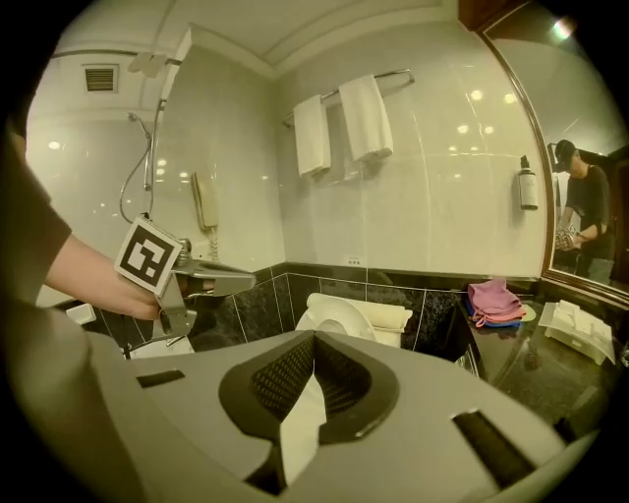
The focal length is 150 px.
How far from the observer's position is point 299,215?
0.720 m

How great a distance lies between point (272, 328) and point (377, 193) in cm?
84.4

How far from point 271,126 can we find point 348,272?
91.0 cm

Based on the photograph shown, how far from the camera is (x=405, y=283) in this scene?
19.98 inches

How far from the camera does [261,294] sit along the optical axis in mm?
715

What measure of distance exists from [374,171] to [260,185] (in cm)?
52.9

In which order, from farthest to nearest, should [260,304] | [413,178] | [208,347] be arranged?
[260,304] → [208,347] → [413,178]

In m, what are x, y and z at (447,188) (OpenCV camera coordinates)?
(0.430, -0.224, 0.362)

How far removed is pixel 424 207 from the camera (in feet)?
1.384

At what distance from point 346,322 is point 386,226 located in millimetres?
367

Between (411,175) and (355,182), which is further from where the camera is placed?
(355,182)

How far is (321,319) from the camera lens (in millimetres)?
507

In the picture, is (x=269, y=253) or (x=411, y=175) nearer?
(x=411, y=175)

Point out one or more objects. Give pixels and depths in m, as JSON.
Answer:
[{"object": "upright seat", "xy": [334, 319], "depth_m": 0.471}]

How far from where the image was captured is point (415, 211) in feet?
1.449

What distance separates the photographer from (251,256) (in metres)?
0.659

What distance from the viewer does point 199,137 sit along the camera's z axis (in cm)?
39.6

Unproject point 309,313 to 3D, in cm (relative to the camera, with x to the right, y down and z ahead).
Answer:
(-2.4, 21.3, 53.3)
